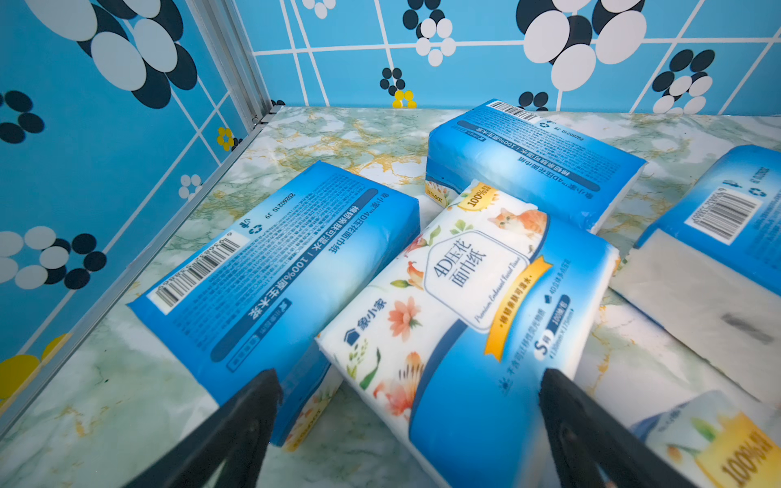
The floral pack at <476, 312> vs. the pale blue pack at <240, 309> — which is nearer the gripper? floral pack
